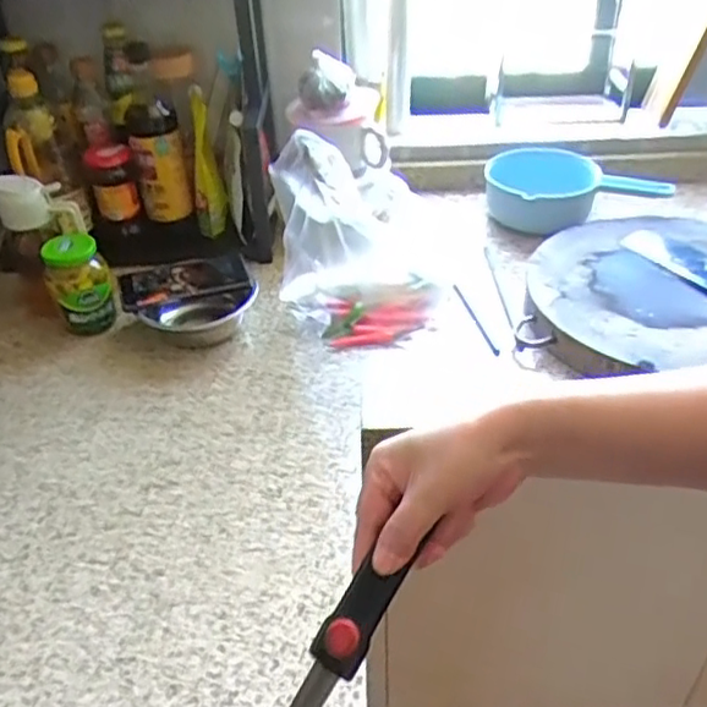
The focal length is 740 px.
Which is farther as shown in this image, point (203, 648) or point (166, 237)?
point (166, 237)

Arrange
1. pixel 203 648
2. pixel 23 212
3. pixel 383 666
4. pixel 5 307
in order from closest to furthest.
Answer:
pixel 203 648 < pixel 23 212 < pixel 5 307 < pixel 383 666

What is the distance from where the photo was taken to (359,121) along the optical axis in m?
1.042

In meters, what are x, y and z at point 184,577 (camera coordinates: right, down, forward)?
(-0.152, 0.201, 0.667)

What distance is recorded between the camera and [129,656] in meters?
0.606

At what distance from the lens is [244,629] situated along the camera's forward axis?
62.4 cm

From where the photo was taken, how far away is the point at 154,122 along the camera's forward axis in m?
1.010

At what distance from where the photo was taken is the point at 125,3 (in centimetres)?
105.2

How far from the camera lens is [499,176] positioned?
1172 millimetres

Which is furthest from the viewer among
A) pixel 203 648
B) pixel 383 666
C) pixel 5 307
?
pixel 383 666

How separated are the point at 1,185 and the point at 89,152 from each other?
0.173m

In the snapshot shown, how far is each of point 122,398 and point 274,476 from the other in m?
0.221

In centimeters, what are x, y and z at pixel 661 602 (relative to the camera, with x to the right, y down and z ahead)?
(49.0, 39.6, 118.6)

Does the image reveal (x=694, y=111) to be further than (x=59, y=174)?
Yes

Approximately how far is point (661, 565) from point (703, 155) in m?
0.669

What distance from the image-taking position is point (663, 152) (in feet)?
4.052

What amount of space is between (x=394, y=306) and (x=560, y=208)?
0.315m

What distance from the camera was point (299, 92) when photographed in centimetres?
102.9

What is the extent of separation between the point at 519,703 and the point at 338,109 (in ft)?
3.348

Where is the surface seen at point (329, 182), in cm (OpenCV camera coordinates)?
(-2.7, -19.5, 85.0)

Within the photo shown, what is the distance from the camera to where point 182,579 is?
66.5 centimetres

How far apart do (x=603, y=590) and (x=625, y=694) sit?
0.218 metres

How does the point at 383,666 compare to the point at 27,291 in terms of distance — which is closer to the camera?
the point at 27,291
